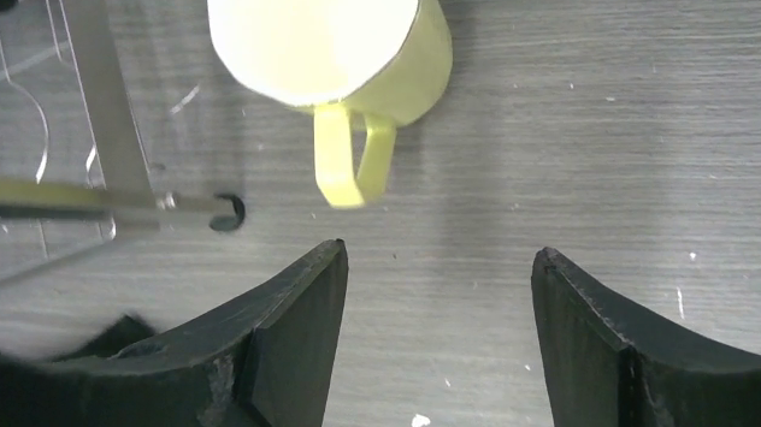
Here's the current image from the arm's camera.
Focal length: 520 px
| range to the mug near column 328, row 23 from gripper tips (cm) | 10.1 |
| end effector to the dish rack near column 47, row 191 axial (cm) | 4.2 |
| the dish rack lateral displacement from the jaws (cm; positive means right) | -14.6 |
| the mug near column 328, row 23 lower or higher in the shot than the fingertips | higher |
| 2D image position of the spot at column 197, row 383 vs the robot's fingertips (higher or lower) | lower |
